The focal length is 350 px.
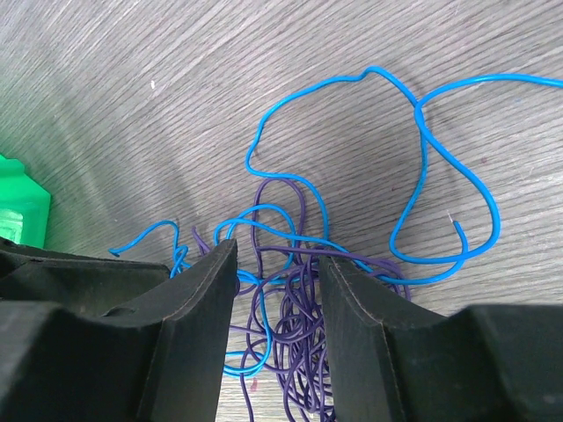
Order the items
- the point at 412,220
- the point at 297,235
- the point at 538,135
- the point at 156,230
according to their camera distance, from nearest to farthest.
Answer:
1. the point at 538,135
2. the point at 412,220
3. the point at 297,235
4. the point at 156,230

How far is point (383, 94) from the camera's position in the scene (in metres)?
0.133

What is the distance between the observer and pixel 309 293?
0.163m

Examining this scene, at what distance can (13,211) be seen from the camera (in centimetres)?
20.7

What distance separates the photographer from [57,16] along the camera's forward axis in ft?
0.674

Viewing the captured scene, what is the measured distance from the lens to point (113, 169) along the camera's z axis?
0.212m

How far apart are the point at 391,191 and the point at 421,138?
0.083 ft

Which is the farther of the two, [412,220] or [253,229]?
[253,229]

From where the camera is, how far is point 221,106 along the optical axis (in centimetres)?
16.7

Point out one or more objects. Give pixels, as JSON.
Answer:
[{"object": "blue wire", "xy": [422, 149]}]

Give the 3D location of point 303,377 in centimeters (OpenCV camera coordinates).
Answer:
(1.0, 8.6, 17.6)

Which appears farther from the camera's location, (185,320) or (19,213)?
(19,213)

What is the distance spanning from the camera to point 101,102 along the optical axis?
20.4 cm

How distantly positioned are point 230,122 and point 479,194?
112 mm

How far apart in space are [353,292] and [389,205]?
0.061 meters

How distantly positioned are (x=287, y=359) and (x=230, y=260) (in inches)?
2.99

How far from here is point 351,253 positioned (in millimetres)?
142

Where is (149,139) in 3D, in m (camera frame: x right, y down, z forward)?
(-0.075, -0.040, 0.193)
